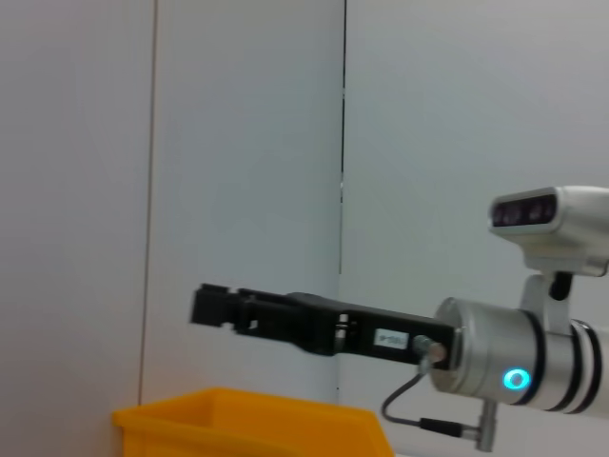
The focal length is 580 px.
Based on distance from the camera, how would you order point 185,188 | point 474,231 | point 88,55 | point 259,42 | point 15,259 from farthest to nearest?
point 474,231 → point 259,42 → point 185,188 → point 88,55 → point 15,259

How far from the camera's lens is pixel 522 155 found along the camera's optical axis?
2.519 feet

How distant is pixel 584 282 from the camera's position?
2.387 ft

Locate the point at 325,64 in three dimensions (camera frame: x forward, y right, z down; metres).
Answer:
(0.856, 0.041, -0.245)

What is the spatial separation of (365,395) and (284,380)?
16.8cm

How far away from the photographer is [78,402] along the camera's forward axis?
0.463 meters

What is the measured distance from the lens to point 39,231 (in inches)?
17.15

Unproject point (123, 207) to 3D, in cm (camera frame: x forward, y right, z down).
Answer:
(50.8, -15.3, -2.1)

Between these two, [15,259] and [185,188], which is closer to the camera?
[15,259]

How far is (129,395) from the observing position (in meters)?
0.511

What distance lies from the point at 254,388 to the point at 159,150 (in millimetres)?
305

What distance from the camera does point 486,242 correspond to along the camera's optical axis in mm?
783

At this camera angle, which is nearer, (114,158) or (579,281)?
(114,158)

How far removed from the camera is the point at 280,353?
0.734 metres

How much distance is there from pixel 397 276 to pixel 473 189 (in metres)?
0.162

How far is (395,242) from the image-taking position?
846 mm

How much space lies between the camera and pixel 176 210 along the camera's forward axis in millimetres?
569

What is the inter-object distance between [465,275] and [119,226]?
485mm

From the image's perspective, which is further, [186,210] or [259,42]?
[259,42]

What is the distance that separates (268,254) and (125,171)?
248mm

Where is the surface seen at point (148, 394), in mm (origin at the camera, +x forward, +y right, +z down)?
(532, -136, 150)

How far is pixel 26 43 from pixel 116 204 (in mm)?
143

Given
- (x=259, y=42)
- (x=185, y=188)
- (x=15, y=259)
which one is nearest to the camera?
(x=15, y=259)
